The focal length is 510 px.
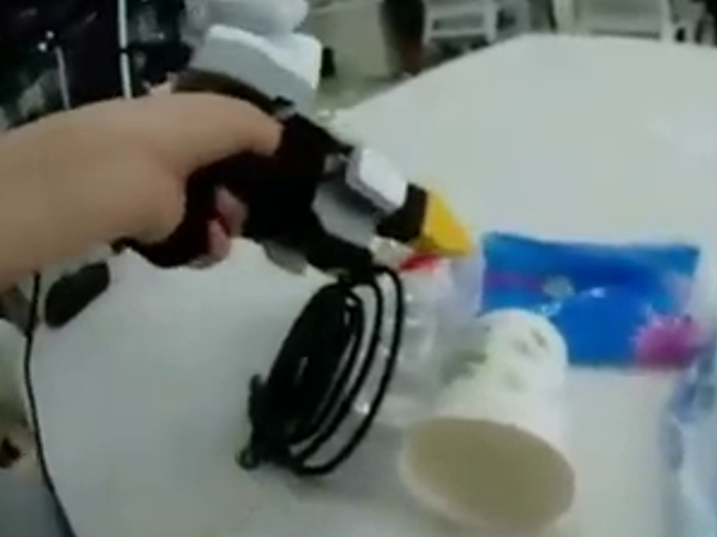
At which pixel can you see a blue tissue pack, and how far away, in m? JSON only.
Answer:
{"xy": [593, 296], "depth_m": 0.264}

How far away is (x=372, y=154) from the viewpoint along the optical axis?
0.231 metres

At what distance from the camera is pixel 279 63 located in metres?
0.222

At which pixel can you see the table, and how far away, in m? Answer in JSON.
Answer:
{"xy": [667, 135], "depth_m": 0.457}

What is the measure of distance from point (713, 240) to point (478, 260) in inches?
7.04

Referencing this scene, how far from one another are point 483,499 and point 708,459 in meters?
0.103

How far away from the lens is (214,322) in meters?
0.394

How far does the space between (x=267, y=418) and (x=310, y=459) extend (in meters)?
0.036

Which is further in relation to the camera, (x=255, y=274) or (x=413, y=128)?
(x=413, y=128)

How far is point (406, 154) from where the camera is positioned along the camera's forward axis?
56.4cm

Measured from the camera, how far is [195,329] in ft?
1.302

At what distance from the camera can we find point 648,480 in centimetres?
18.0

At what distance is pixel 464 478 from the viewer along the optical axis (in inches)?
7.01

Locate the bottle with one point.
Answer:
[430, 303]

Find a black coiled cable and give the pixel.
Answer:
[320, 375]

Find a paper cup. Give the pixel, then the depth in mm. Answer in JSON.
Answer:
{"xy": [495, 427], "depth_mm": 161}

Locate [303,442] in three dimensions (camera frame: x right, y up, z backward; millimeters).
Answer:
(-32, -87, -252)

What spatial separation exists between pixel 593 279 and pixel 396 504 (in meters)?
0.166

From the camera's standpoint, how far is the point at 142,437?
31.1 cm

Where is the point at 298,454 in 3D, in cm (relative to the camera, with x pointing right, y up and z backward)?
(-3.4, -9.1, -24.5)

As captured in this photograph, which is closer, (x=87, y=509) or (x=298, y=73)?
(x=298, y=73)

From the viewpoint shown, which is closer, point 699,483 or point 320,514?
point 699,483
